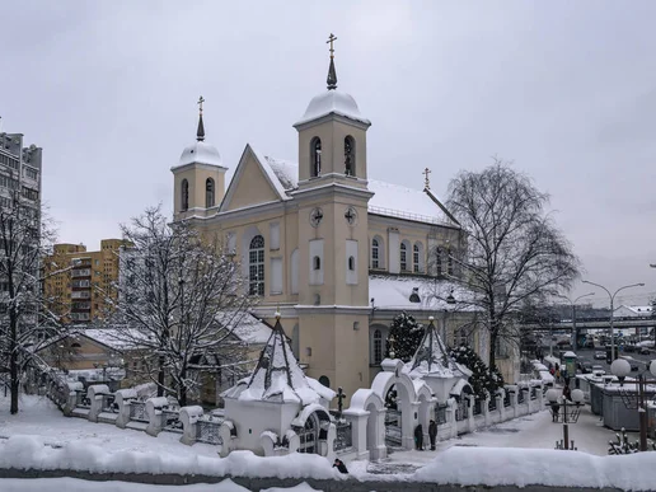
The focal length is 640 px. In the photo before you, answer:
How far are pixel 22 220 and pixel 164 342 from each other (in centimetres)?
749

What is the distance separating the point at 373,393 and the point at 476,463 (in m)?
12.3

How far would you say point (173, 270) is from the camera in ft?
88.5

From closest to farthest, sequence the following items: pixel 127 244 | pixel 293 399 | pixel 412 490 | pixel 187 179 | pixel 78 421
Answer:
pixel 412 490
pixel 293 399
pixel 78 421
pixel 127 244
pixel 187 179

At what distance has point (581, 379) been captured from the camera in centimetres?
3668

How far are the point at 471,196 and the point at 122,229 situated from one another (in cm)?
1637

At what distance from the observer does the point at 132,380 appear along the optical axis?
3040 centimetres

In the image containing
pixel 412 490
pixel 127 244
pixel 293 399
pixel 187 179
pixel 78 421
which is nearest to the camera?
pixel 412 490

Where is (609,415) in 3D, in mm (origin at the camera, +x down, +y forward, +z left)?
(6905, 26125, -11499)

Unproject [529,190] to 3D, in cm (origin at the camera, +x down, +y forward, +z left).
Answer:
(-264, 3021, -952)

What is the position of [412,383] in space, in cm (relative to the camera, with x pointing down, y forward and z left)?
(492, 2292, -303)

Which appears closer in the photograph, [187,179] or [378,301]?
[378,301]

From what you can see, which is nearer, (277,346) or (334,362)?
(277,346)

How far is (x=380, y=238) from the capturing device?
3858 centimetres

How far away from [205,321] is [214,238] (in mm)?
9936

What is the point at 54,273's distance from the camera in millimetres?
26611

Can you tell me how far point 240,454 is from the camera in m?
9.23

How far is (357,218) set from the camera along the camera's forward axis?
32.2 m

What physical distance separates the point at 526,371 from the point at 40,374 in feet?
113

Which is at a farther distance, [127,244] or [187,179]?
[187,179]

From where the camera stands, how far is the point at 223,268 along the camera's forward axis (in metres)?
27.6

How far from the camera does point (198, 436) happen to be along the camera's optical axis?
20733mm

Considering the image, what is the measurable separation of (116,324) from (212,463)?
2131 centimetres
